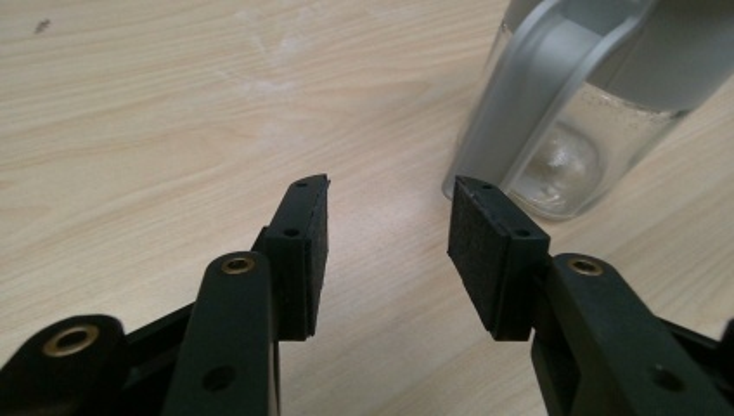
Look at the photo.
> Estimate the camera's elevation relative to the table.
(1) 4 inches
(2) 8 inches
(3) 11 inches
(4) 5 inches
4
